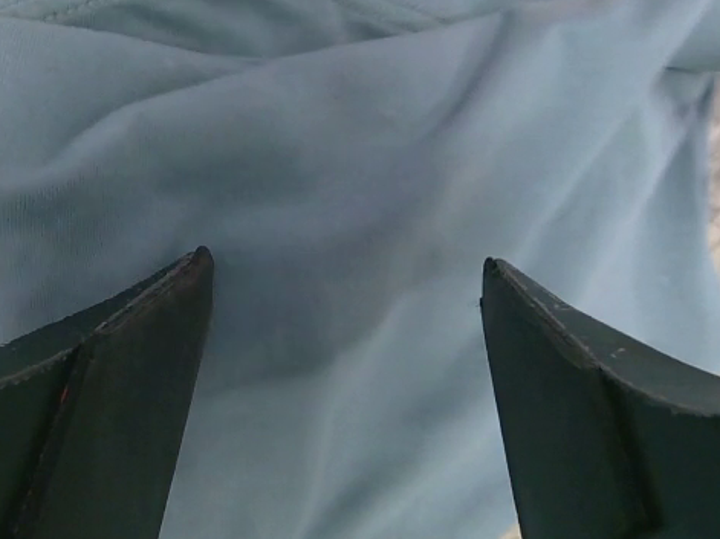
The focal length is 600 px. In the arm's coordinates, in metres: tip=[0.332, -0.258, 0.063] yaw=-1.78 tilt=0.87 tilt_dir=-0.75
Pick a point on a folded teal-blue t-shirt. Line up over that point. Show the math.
Folded teal-blue t-shirt: at (341, 103)
Where the gripper would land: (310, 250)
Offset right in the image ~ 0.012 m
Offset up in the image ~ 0.041 m
Image right, in the arm's axes = (cos(yaw), sin(yaw)) = (cos(-1.78), sin(-1.78)) = (-0.208, -0.978)
Image up, in the arm's axes = (-sin(yaw), cos(yaw)) = (0.978, -0.208)
Move = offset right * image right + offset up * image up = 0.012 * (-0.208, -0.978) + 0.041 * (0.978, -0.208) = (0.038, -0.020) m
New position = tip + move = (0.332, -0.258) + (0.038, -0.020) = (0.370, -0.278) m
Distance to move = sqrt(0.038**2 + (-0.020)**2) = 0.043 m
Already lined up (within 0.02 m)? 0.043 >= 0.02, so no
